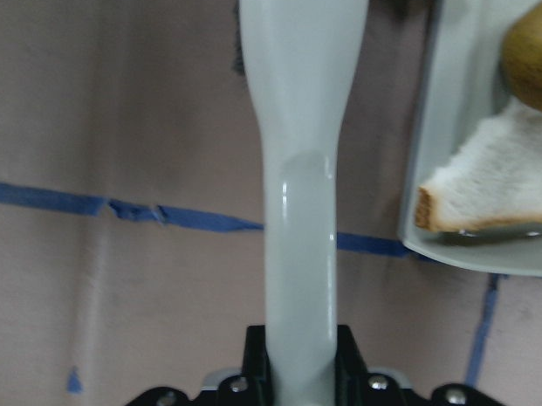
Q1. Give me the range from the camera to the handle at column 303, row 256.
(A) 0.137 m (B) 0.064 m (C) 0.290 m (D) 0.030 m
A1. (A)

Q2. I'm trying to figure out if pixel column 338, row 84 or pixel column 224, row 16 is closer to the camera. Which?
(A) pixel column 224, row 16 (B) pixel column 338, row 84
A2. (B)

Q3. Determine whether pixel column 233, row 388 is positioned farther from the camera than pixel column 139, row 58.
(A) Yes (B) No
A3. (B)

